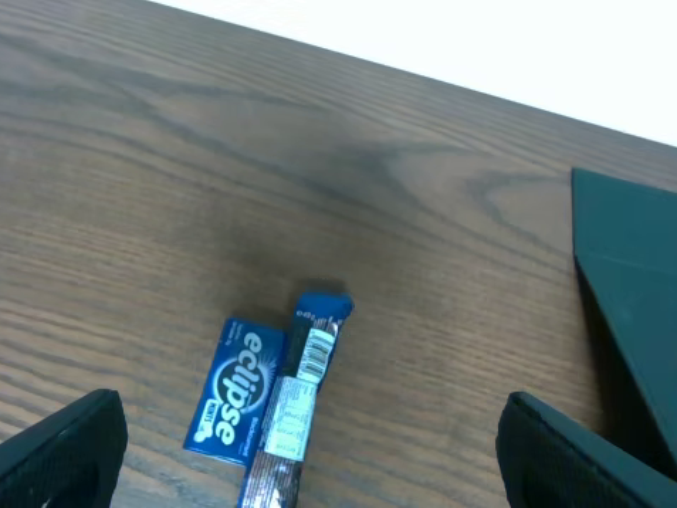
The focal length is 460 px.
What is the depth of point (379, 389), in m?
0.291
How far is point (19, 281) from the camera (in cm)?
28.8
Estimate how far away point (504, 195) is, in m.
0.358
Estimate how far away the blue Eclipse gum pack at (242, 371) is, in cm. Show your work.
Physical size ≈ 7.4 cm
Opposite edges: (217, 457), (257, 325)
Size in pixels = √((257 − 217)² + (457 − 325)²) = 138 px
Distance = focal length × physical size ÷ size in pixels = 460 × 7.4 ÷ 138 = 24.7 cm
